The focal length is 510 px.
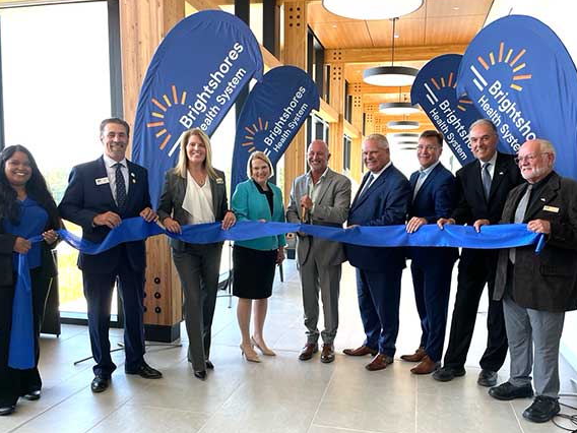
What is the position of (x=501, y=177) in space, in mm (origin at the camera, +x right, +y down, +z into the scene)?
(1335, -245, 3224)

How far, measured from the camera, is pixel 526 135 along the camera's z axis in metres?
3.37

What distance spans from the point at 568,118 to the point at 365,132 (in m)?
18.0

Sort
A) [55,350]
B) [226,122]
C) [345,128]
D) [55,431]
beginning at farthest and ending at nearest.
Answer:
[345,128]
[226,122]
[55,350]
[55,431]

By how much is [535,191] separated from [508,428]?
132 cm

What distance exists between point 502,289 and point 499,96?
1318mm

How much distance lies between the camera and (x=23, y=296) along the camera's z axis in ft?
9.74

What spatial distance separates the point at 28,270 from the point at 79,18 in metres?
2.72

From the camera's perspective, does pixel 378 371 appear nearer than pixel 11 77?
Yes

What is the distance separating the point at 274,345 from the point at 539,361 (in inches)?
80.0

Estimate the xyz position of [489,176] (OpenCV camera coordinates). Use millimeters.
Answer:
(1287, -257, 3296)

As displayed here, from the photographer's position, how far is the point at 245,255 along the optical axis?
368 cm

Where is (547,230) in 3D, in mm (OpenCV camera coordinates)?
(1382, 73, 2749)

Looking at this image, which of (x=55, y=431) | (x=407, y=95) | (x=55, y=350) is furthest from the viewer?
(x=407, y=95)

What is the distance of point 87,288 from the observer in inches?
130

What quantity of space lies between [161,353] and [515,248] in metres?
2.68

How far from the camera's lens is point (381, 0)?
16.0 feet

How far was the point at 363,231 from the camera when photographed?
355cm

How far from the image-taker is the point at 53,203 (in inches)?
124

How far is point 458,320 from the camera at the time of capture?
3.49 m

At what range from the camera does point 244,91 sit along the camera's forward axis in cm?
698

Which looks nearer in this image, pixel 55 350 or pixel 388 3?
pixel 55 350

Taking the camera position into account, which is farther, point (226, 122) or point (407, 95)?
point (407, 95)
